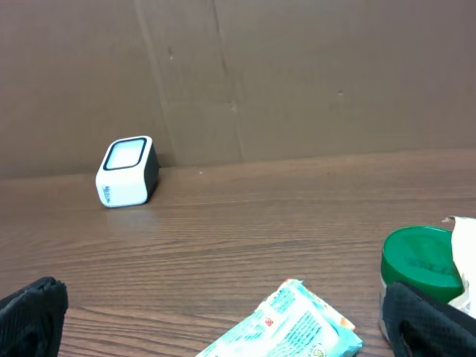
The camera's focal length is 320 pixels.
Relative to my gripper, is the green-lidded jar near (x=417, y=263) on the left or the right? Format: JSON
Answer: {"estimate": "right"}
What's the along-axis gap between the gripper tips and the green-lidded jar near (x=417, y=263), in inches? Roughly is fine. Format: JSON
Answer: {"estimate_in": 4}
